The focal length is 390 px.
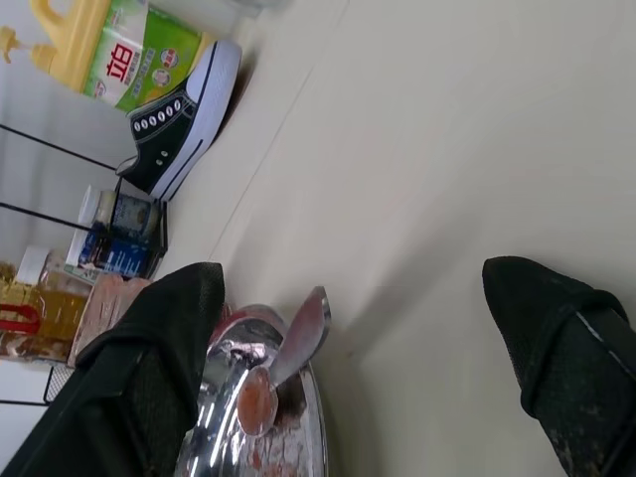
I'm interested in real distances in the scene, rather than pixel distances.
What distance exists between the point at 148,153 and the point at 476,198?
448 mm

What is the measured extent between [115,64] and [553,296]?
21.01 inches

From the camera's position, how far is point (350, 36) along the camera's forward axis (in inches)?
9.30

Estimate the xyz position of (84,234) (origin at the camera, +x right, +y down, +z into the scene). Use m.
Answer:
(-0.292, -0.007, 0.499)

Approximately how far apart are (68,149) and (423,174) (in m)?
0.61

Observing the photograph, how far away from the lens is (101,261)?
472 mm

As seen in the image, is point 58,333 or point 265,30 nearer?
point 265,30

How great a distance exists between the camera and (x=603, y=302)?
66 millimetres

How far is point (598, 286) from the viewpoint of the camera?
0.09m

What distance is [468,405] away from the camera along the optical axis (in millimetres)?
102

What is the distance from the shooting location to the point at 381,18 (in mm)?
210

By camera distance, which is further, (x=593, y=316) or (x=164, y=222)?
(x=164, y=222)

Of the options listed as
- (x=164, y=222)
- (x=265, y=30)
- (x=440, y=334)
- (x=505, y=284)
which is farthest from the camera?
(x=164, y=222)

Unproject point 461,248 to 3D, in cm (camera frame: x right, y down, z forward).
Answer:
(4.6, 0.3, 12.1)

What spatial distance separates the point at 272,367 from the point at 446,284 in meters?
0.07

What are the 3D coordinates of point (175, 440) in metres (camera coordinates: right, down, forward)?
(-0.025, 0.037, 0.071)

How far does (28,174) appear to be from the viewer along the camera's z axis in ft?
1.95

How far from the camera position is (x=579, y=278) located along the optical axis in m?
0.09

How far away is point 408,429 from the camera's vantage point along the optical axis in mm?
114

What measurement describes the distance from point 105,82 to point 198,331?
1.665 ft

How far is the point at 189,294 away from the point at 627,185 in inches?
3.99

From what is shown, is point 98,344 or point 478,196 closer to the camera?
point 98,344

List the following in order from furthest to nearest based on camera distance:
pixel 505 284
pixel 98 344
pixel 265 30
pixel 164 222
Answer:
pixel 164 222 → pixel 265 30 → pixel 505 284 → pixel 98 344
